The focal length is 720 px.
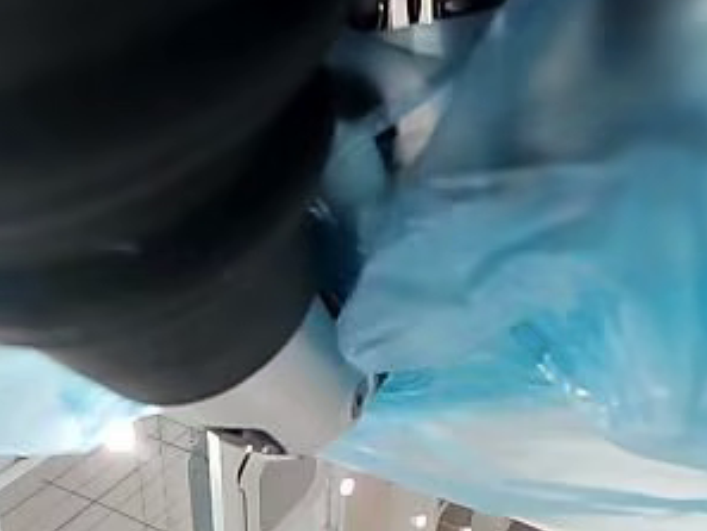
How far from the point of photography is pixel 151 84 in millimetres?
48

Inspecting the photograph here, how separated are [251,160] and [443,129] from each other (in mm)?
46

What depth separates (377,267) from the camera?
105 mm

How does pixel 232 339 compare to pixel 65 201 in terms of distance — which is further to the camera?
pixel 232 339

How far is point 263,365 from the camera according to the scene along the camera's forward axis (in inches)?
3.67

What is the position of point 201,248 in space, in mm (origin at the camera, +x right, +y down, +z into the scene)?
(-13, -1, 64)

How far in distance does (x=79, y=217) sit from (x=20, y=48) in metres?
0.01

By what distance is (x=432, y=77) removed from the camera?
9.6 centimetres

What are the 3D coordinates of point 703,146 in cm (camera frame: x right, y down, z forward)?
(4.6, -1.6, 9.0)

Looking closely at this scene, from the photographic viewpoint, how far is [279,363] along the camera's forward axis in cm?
9.6

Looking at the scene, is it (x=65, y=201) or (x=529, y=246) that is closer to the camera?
(x=65, y=201)

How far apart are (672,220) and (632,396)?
0.104 feet

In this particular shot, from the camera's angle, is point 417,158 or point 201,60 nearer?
point 201,60

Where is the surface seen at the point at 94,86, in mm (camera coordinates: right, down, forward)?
(-16, -11, 48)

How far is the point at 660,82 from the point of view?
88mm

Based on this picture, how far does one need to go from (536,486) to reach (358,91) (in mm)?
80

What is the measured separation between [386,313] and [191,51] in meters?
0.07

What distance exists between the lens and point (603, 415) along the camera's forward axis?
118 millimetres

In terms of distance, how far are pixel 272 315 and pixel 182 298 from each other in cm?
2.0

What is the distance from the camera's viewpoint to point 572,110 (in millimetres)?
93

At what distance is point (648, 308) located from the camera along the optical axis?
10.5 centimetres
